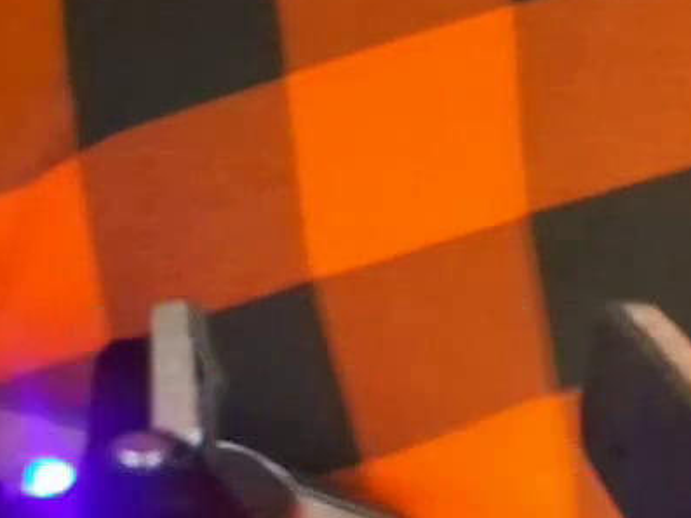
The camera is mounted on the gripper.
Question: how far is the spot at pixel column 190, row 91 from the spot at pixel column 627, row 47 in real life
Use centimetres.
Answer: 8.6 centimetres

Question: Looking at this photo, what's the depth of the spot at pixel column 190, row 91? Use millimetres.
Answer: 247 millimetres

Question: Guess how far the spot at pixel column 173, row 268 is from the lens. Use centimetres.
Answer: 26.0 centimetres

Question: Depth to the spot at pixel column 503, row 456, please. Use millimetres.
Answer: 289 millimetres

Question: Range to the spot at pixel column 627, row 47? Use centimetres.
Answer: 26.1 centimetres

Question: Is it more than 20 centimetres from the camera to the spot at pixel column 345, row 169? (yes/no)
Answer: yes

